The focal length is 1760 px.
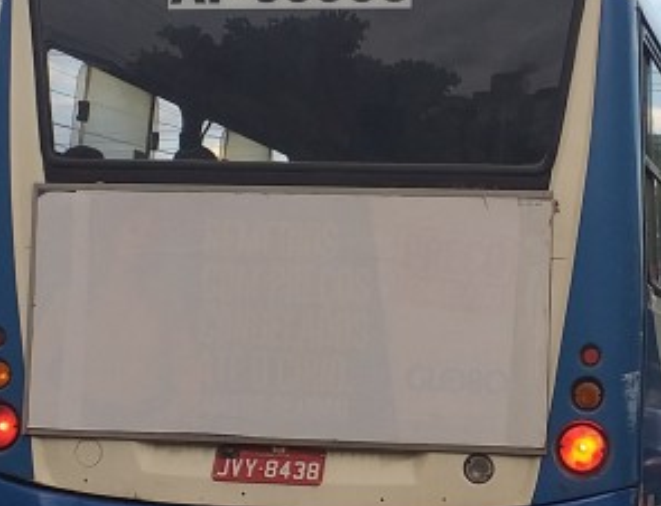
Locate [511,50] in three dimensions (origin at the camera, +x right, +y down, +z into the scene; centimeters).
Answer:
(75, -84, 734)

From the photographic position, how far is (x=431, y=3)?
7.44 metres

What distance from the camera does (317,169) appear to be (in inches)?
289

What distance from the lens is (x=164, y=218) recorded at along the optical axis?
742cm

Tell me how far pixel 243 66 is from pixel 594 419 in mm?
2125

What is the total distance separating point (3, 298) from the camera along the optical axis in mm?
7543

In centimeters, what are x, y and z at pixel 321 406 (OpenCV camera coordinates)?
(-4, 62, 713)

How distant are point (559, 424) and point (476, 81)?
57.8 inches

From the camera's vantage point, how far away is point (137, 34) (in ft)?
25.4

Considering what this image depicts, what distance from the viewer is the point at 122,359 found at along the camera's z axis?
735 centimetres

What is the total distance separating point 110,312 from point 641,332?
2.21 m

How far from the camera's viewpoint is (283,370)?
7.19 m

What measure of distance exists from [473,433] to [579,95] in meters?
1.46

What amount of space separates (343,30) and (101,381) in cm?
180

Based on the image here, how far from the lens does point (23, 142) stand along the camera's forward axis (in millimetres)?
7664

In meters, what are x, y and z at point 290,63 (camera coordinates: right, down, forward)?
(-0.17, -0.80, 7.51)

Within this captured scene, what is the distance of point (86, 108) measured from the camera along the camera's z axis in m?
7.66

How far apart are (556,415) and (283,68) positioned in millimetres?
1881
